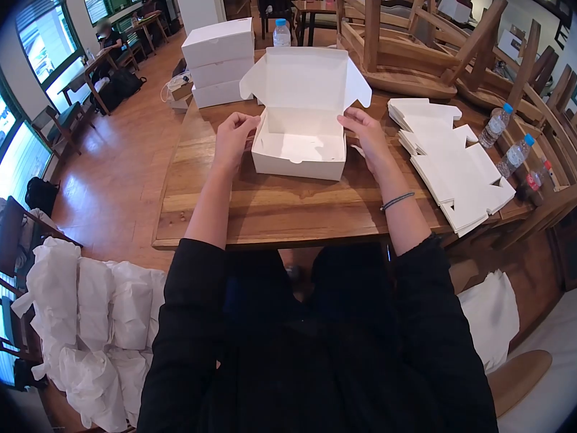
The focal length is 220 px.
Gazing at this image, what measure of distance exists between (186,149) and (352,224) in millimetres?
398

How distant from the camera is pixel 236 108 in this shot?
19.96 inches

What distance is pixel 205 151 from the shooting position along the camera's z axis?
1.494 feet

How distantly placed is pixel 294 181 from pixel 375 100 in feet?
1.214

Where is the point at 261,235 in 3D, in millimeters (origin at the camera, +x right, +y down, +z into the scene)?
(-46, 32, 375)

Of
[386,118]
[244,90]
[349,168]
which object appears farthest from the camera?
[386,118]

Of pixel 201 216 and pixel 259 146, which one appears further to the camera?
pixel 259 146

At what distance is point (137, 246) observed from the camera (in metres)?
1.152

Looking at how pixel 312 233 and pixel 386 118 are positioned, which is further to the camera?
pixel 386 118

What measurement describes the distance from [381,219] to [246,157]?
0.287 m

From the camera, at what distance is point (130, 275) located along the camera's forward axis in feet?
1.304

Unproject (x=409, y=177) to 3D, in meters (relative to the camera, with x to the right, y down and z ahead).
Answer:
(0.260, -0.083, 0.423)

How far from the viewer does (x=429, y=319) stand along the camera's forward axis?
253 millimetres

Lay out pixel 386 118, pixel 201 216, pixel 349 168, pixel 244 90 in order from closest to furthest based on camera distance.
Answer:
1. pixel 201 216
2. pixel 244 90
3. pixel 349 168
4. pixel 386 118

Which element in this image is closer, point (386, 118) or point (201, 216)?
point (201, 216)

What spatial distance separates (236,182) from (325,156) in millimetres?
187

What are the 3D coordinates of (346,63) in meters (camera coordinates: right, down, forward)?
(0.108, -0.290, 0.338)

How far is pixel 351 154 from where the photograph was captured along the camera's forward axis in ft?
1.483

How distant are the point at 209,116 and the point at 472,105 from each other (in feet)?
2.874

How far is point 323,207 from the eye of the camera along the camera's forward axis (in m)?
0.393

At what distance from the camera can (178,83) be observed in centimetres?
133.8

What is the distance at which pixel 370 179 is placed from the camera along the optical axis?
0.417m

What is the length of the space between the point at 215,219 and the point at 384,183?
0.939 feet
